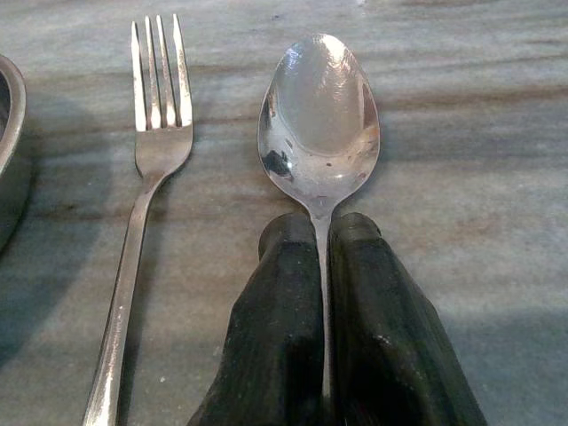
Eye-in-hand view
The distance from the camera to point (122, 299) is 9.5 cm.
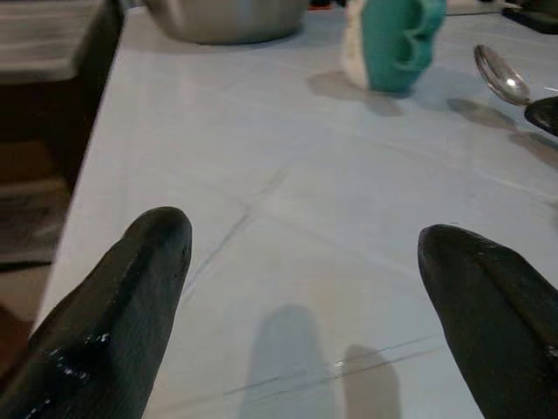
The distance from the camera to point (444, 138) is 25.4 cm.
